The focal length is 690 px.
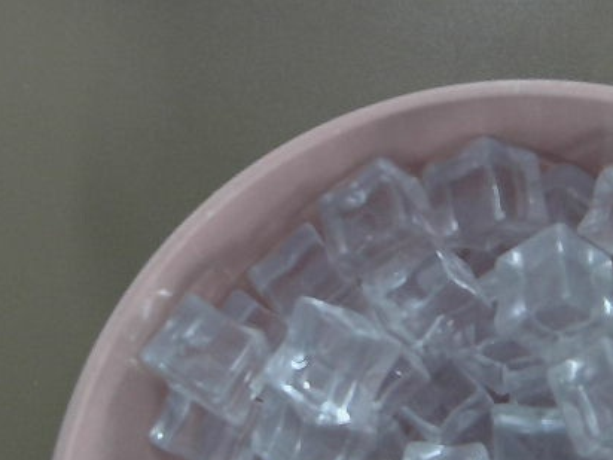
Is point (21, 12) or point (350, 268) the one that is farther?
point (21, 12)

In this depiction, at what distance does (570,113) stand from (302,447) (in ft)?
0.338

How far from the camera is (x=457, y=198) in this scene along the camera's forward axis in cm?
17.0

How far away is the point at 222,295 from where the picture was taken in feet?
0.586

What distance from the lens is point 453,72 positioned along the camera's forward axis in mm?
245

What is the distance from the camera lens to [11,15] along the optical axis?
0.263 metres

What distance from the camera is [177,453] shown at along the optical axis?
18.3 cm

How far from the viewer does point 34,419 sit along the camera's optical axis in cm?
25.3

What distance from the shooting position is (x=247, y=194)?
15.7cm

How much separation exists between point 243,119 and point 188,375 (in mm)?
111

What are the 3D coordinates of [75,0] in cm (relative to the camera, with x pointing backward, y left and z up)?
(-26.1, 8.9, 8.8)

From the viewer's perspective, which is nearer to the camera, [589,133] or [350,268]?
[589,133]

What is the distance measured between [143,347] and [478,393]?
0.280 ft

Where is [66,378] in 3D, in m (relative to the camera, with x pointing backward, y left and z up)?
(-0.253, 0.087, -0.054)

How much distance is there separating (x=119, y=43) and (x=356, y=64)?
9.0 cm

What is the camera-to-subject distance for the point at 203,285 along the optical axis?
17.2 centimetres

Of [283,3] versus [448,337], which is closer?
[448,337]

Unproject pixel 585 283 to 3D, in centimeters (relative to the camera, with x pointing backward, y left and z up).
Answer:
(-16.7, -6.7, -1.3)

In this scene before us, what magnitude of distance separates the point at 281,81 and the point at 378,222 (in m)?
0.098

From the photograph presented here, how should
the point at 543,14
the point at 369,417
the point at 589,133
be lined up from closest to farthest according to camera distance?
the point at 589,133 → the point at 369,417 → the point at 543,14

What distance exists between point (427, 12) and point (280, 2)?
0.179 feet

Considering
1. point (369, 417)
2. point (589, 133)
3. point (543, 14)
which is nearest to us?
point (589, 133)

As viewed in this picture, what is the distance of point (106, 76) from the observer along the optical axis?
258 millimetres
